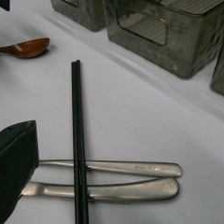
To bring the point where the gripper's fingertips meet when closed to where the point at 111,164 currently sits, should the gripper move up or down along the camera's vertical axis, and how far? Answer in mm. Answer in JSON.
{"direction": "down", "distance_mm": 40}

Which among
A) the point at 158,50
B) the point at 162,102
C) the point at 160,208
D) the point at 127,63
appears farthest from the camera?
the point at 127,63

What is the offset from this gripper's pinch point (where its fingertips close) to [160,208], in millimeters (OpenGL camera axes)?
(26, -66, -38)

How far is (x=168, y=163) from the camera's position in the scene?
0.171m

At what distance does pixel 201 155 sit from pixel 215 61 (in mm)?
139

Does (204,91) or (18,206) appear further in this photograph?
(204,91)

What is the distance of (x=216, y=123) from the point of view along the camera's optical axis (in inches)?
7.60

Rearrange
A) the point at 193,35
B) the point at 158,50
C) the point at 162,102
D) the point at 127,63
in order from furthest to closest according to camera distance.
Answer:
the point at 127,63 → the point at 158,50 → the point at 162,102 → the point at 193,35

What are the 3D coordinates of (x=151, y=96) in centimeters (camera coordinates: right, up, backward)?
(4.4, 1.7, -22.7)

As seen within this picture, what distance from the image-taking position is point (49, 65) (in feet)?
0.960

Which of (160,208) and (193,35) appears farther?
(193,35)

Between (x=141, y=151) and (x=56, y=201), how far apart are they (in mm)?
83

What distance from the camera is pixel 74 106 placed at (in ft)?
0.742

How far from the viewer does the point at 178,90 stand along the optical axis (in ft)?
0.749

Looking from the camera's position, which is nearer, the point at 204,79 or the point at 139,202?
the point at 139,202

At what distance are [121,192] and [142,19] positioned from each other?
292 mm

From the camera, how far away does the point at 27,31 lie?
0.374 meters

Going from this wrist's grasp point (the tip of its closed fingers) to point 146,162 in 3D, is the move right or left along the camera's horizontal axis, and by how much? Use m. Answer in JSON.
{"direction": "right", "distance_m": 0.020}

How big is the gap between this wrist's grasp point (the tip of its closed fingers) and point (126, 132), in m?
0.089

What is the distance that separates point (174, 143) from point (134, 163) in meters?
0.042

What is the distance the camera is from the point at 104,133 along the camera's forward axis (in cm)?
20.2

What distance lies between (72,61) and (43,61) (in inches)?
2.02

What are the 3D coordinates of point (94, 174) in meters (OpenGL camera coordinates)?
(-0.015, -0.054, -0.175)

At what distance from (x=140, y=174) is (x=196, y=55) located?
0.140 metres

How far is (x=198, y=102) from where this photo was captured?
213 millimetres

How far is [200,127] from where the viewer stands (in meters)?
0.193

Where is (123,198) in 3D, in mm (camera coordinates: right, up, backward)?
(9, -66, -156)
